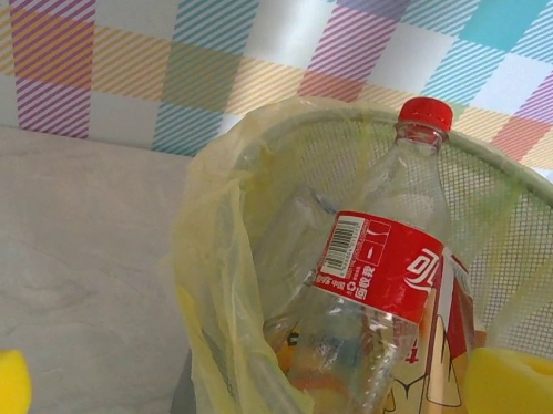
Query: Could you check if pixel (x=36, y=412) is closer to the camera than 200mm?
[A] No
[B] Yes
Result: [A] No
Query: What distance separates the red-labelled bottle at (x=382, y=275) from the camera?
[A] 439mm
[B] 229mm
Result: [B] 229mm
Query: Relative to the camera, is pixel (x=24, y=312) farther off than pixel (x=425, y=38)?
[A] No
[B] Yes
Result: [A] No
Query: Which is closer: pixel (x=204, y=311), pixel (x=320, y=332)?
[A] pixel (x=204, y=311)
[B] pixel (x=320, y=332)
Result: [A] pixel (x=204, y=311)
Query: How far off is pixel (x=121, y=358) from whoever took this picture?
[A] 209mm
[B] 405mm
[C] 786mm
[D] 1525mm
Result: [B] 405mm
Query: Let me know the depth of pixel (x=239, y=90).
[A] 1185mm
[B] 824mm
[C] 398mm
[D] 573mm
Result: [D] 573mm
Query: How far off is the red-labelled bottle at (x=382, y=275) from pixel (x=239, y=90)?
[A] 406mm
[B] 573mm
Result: [A] 406mm
